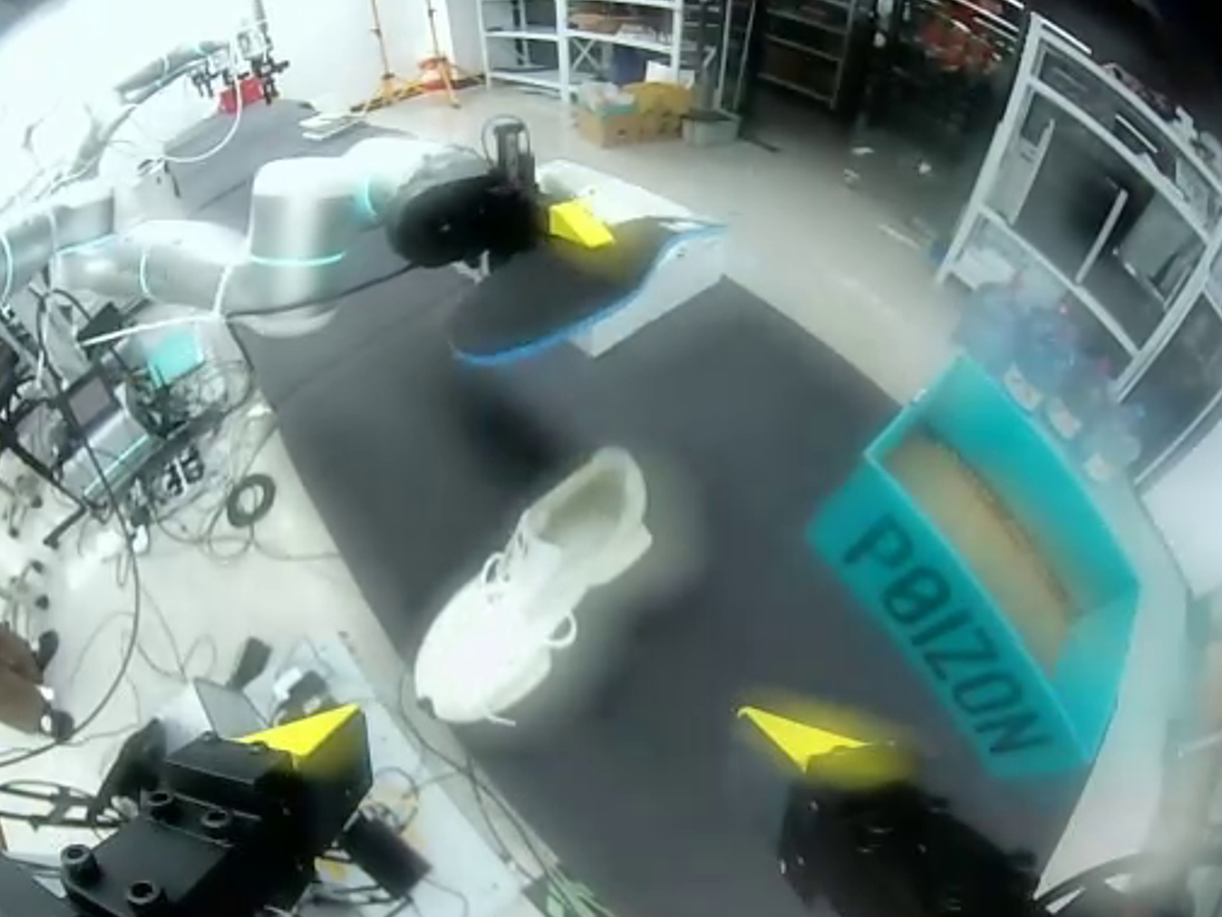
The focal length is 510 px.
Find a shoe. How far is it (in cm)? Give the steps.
Position in the image: (490, 644)
Endpoints: (434, 713), (639, 472)
Size in pixels = √((639 − 434)² + (713 − 472)²) = 316 px
Actual size ≈ 27.8 cm
Depth = focal length × actual size / size in pixels = 510 × 27.8 / 316 = 44.9 cm
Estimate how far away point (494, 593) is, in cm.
41.8
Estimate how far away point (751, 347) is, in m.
0.651
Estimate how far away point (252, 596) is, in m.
1.323
